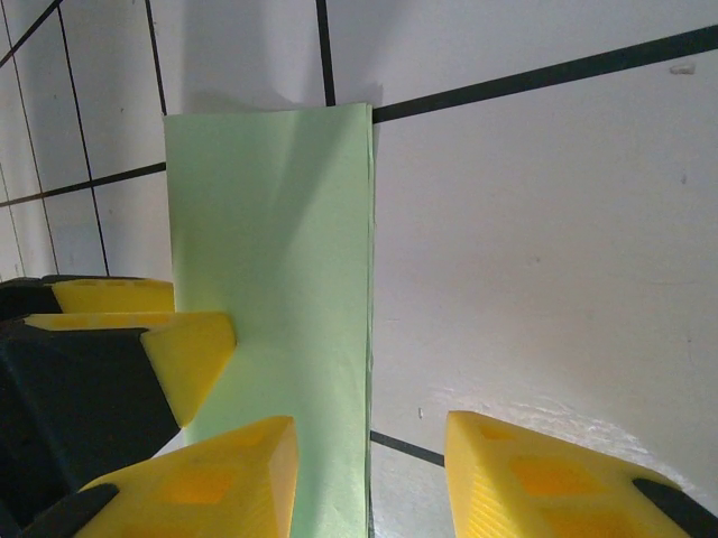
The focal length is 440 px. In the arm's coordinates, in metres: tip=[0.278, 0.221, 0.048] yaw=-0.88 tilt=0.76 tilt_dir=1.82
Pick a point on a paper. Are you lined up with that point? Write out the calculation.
Paper: at (269, 247)
Where the gripper would land if it went straight down: (458, 380)
Error right in the picture ≈ -0.075 m
Error up in the picture ≈ 0.033 m
Picture right, in the arm's axes = (cos(yaw), sin(yaw)) = (cos(-0.88), sin(-0.88)) = (0.637, -0.771)
Picture up, in the arm's axes = (-sin(yaw), cos(yaw)) = (0.771, 0.637)
Move = error right · picture right + error up · picture up = -0.075 · (0.637, -0.771) + 0.033 · (0.771, 0.637) = (-0.022, 0.079) m
New position = tip + move = (0.278, 0.221) + (-0.022, 0.079) = (0.256, 0.300) m
Distance to move = √((-0.022)² + 0.079²) = 0.082 m
Lined up (within 0.02 m)? 0.082 ≥ 0.02, so no
